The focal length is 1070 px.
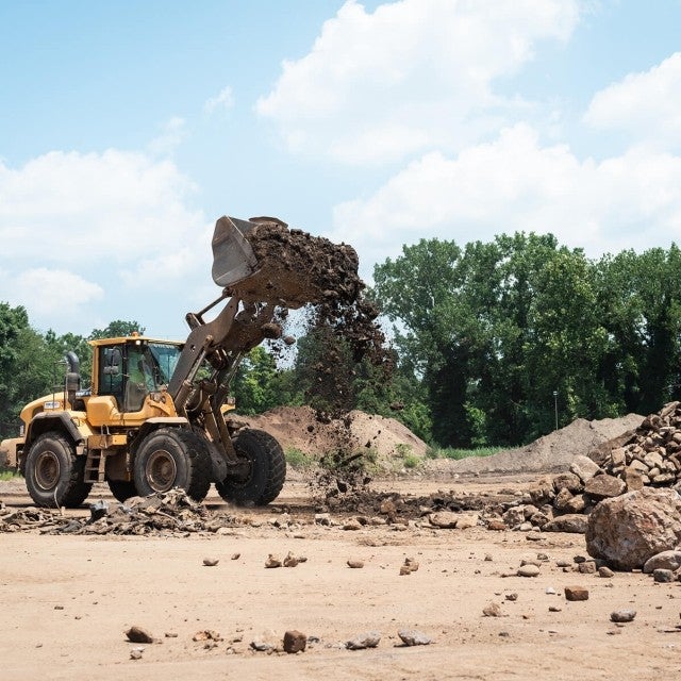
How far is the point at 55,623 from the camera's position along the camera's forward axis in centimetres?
828

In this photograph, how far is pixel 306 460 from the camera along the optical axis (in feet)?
123

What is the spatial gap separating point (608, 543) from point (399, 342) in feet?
197

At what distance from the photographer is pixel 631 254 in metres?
60.1

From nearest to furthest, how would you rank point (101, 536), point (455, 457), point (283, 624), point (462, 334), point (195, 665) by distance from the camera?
point (195, 665) → point (283, 624) → point (101, 536) → point (455, 457) → point (462, 334)

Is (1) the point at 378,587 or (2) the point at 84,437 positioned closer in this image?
(1) the point at 378,587

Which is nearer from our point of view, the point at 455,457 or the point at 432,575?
the point at 432,575

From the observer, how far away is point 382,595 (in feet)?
30.5

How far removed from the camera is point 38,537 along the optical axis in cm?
1470

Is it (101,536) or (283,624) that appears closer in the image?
(283,624)

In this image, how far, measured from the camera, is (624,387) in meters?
55.4

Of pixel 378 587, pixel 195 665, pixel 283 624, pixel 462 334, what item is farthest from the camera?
pixel 462 334

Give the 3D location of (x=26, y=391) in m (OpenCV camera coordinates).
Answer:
(-18.12, 2.91, 61.62)

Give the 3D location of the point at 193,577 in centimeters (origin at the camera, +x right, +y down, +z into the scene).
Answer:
(-146, 235, 1060)

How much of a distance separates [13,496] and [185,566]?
14482 millimetres

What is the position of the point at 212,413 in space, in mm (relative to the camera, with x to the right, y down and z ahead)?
(-2221, 1263, 18531)

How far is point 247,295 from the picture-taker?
16.9 metres

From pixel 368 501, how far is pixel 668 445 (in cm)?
510

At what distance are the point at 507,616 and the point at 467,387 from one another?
64.1m

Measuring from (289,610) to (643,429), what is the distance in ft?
32.4

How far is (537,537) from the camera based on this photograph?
1358cm

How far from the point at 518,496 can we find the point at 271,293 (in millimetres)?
6957

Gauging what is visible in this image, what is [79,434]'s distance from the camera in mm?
18844
